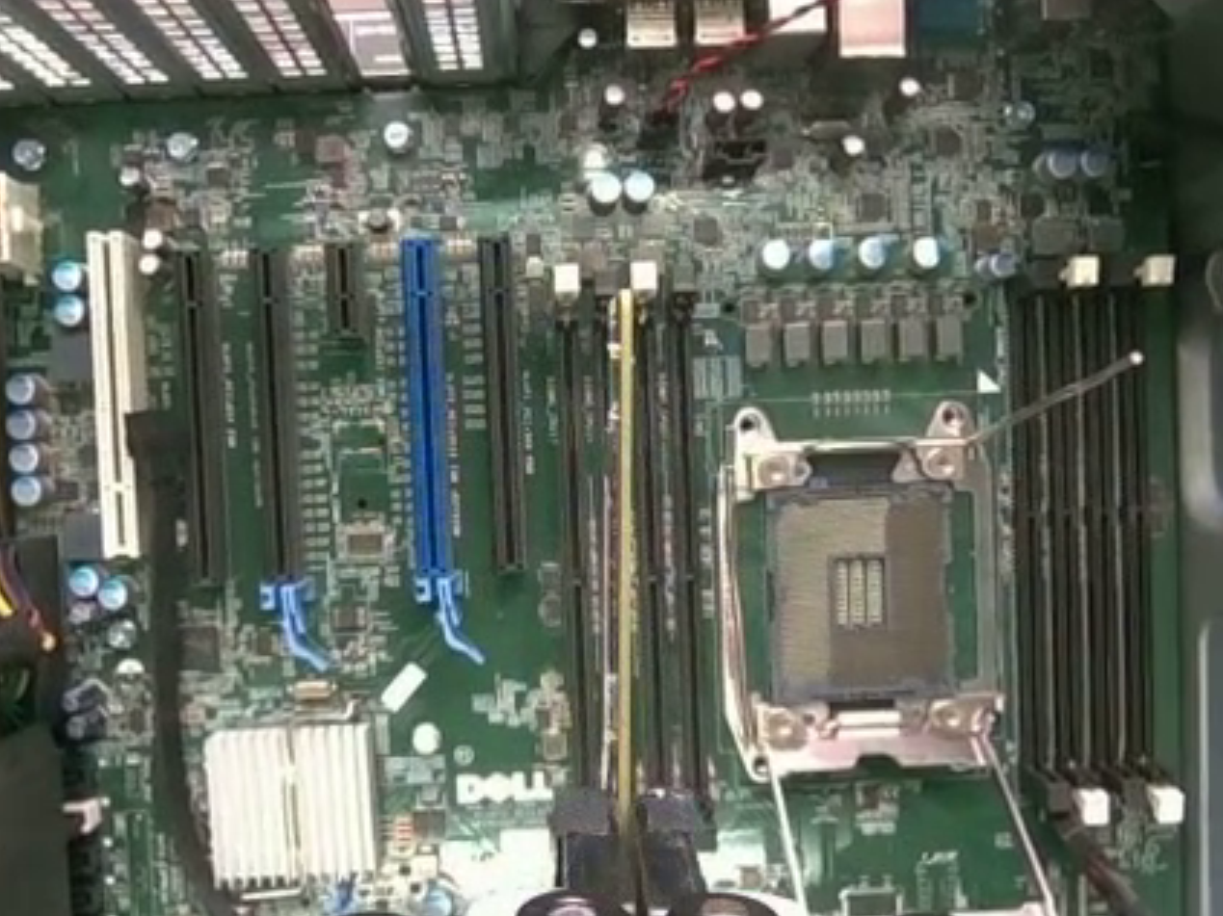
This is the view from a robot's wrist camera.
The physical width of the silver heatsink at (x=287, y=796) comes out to 4.5 centimeters.
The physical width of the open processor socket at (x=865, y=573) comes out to 7.7 centimeters.
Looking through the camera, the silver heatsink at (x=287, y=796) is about 30.8 centimeters away.
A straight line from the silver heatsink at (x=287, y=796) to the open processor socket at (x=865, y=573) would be 16.9 centimeters long.
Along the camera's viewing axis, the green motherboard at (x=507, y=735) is 31.5 centimeters out.
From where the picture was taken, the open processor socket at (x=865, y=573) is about 31.3 centimeters away.
